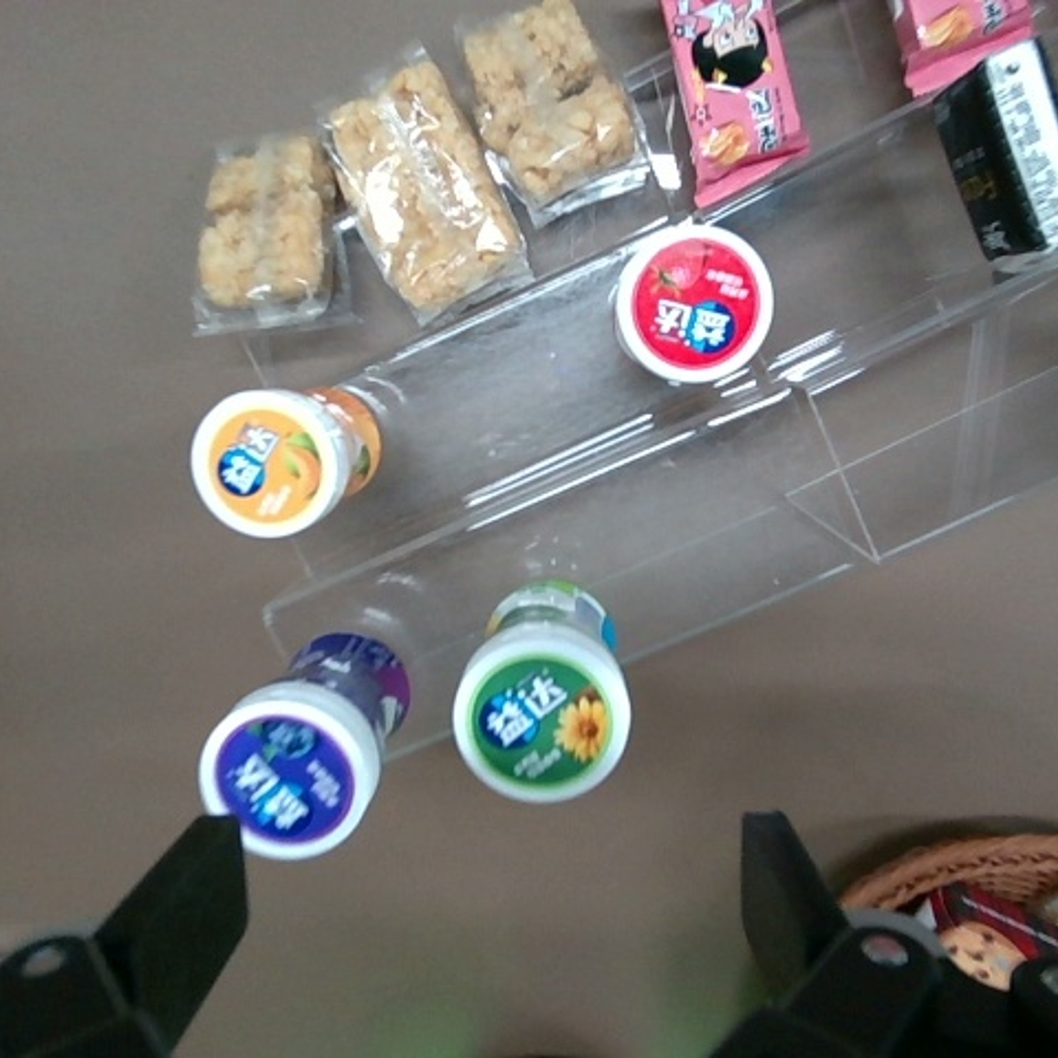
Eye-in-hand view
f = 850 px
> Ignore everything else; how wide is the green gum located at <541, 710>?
Close to 0.055 metres.
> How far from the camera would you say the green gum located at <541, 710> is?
0.262 metres, roughly.
